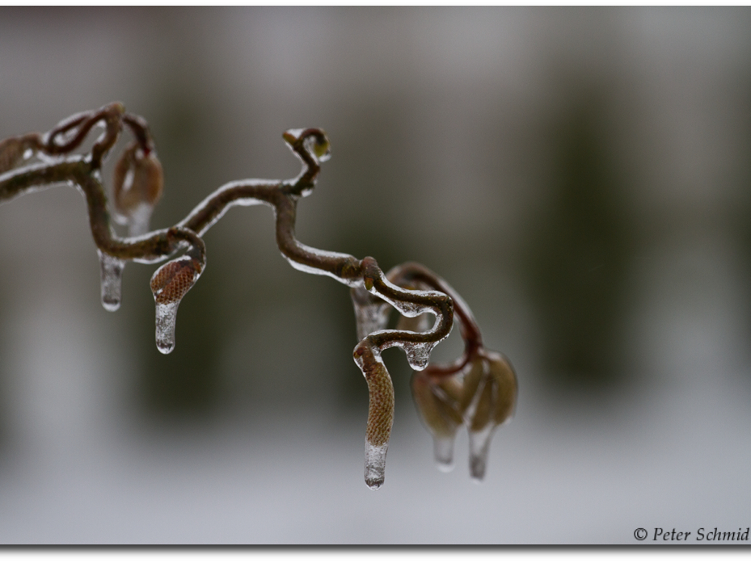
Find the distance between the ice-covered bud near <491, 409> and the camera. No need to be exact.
20 cm.
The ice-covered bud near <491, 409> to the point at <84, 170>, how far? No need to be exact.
9 cm.
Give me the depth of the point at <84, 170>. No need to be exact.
18 cm.
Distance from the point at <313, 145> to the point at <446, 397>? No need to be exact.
6 cm.
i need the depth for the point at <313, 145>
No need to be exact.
18 cm.
